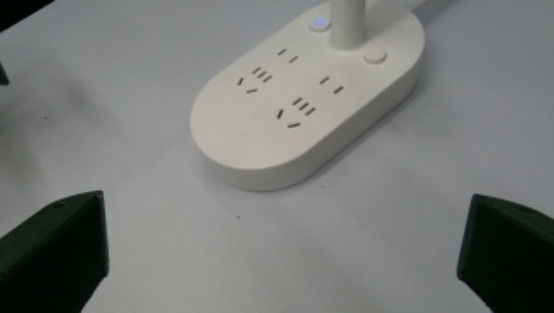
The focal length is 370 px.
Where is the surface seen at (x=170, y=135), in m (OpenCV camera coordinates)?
(-0.085, -0.017, 0.288)

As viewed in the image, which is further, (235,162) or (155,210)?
(155,210)

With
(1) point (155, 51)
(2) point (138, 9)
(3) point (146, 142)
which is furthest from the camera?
(2) point (138, 9)

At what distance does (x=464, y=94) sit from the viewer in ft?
0.87

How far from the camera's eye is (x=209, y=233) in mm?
236

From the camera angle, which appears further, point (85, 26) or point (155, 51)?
point (85, 26)

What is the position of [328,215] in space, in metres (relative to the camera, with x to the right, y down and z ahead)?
(0.032, 0.037, 0.231)

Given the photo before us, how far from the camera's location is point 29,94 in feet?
1.14

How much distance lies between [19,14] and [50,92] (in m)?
0.21

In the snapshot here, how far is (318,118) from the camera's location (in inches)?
9.21

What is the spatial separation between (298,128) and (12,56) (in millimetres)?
359

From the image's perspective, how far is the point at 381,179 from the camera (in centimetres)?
23.9

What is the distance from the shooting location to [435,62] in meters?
0.28

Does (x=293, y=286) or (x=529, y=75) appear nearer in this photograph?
(x=293, y=286)

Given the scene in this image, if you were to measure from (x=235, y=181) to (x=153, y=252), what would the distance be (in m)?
0.07

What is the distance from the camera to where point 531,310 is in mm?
77

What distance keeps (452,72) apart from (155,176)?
0.746ft

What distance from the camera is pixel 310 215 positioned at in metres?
0.23

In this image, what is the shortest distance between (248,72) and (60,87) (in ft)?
0.68

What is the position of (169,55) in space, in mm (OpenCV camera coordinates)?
(-102, -95, 343)

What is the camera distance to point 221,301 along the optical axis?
8.31 inches

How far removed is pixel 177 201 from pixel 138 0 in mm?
267

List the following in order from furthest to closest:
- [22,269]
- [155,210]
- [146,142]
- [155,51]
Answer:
[155,51] > [146,142] > [155,210] > [22,269]
